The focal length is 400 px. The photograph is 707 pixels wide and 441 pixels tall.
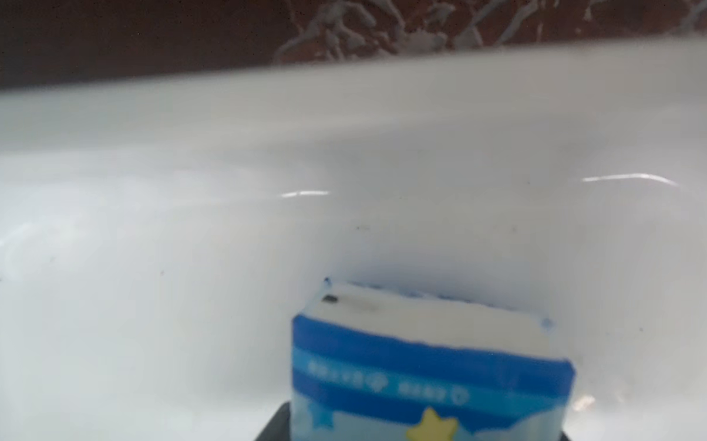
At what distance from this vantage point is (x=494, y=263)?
97 mm

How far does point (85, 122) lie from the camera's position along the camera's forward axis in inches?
4.52

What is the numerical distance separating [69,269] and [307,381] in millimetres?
83

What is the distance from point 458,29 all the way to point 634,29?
0.140 ft

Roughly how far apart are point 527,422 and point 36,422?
0.449ft

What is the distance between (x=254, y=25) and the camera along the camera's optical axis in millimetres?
103

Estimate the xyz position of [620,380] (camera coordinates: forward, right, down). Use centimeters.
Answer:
(9.7, 7.0, 3.9)

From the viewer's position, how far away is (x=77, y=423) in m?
0.128

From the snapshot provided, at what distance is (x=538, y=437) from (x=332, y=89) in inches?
3.28

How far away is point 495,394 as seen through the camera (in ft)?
0.212

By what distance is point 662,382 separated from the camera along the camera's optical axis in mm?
95

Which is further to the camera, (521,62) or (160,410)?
(160,410)

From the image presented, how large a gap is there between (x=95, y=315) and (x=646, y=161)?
15.0cm

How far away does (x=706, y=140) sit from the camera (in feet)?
0.282

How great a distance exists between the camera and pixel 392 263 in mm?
102

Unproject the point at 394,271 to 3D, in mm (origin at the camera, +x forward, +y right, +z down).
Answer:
(102, 11, 12)

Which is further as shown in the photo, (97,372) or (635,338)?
(97,372)

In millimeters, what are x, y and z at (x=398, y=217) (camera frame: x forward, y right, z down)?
(102, 12, -1)

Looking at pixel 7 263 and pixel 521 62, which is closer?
pixel 521 62

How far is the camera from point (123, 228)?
4.53 inches

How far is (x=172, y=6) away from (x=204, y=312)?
7.5 centimetres
